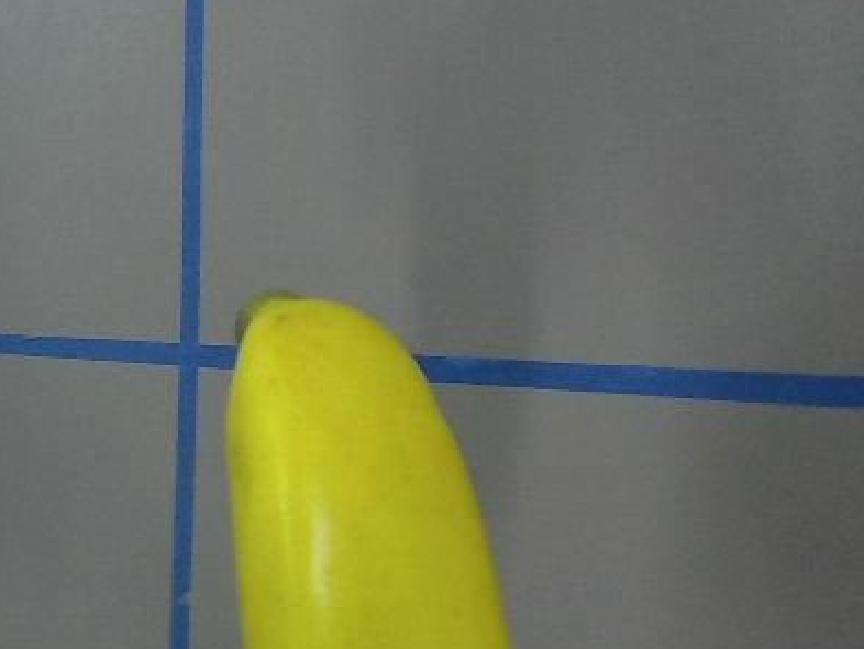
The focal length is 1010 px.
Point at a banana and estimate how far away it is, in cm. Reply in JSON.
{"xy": [377, 643], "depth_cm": 13.7}
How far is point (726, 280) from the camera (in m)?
0.33
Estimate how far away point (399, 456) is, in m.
0.15
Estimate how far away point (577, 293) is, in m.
0.36
